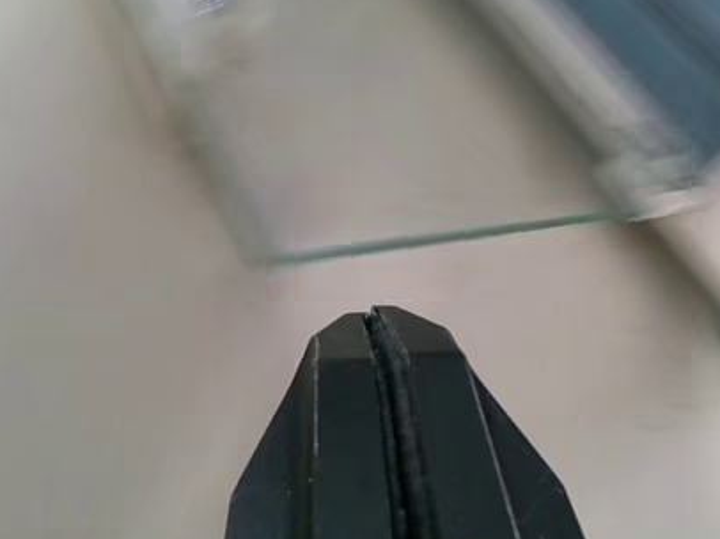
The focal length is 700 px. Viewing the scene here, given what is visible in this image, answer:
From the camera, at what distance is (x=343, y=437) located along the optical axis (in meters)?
0.066

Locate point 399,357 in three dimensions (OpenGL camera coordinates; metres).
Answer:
(0.004, -0.010, -0.077)

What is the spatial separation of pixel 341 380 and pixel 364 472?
0.013 metres

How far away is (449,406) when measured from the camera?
0.070 m

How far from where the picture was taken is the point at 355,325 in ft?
0.285

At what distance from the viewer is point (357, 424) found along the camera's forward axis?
6.8 centimetres

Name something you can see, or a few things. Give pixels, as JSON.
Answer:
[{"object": "door", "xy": [369, 114]}]

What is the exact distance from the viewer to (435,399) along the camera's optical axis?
70mm

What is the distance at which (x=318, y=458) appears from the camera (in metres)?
0.064

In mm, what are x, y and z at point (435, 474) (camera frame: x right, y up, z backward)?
(7, -18, -63)

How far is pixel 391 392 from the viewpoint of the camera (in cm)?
7.3

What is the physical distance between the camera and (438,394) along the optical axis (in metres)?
0.071
